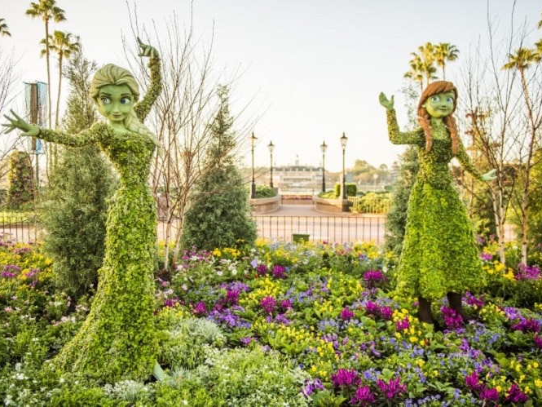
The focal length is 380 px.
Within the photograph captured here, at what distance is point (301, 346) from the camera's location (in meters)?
3.98

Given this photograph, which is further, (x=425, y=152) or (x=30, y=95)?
(x=30, y=95)

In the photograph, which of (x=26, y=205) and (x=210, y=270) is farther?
(x=26, y=205)

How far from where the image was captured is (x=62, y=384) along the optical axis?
9.60ft

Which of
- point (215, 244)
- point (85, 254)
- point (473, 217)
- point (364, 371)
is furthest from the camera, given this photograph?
point (473, 217)

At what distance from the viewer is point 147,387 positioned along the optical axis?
3.05 meters

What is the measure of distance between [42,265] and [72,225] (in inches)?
64.5

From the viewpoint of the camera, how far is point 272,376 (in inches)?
130

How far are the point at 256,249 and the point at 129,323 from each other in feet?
14.4

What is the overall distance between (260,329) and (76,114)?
14.3 feet

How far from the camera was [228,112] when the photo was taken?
739 cm

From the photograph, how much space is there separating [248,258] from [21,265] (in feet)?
12.4

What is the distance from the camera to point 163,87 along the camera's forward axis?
5.92 m

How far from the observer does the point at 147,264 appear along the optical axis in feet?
10.6

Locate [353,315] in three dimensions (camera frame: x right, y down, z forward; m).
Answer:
(0.99, 1.34, 4.63)

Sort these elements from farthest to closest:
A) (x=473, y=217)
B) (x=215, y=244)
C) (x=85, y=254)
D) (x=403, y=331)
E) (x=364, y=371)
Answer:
(x=473, y=217) > (x=215, y=244) > (x=85, y=254) > (x=403, y=331) > (x=364, y=371)

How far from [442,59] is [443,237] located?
35.6 ft

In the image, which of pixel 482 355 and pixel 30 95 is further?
pixel 30 95

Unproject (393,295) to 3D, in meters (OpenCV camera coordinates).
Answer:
(1.69, 1.28, 5.36)

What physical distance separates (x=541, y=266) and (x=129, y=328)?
7.40 meters

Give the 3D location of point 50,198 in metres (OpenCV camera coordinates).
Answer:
(-3.22, -0.07, 5.55)

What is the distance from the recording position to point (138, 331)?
314 cm

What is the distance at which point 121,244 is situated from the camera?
3.11 meters
